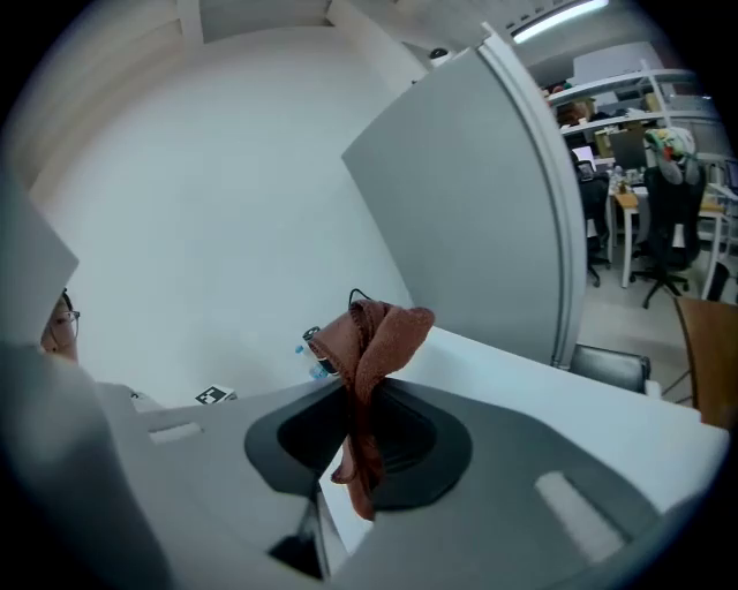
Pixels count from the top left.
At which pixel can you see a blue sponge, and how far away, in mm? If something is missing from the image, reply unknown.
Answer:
unknown
